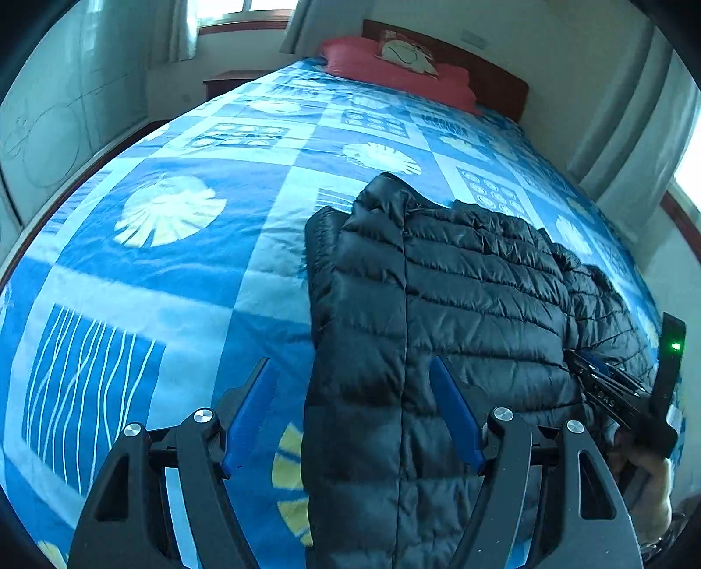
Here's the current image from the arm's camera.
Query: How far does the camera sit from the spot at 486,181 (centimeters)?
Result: Estimated at 49.3 cm.
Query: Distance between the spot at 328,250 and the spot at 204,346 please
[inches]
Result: Roughly 4.5 in in a straight line.
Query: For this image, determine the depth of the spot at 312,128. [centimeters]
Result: 44.8 cm, roughly.
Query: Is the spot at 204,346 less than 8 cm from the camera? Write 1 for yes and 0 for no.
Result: 0
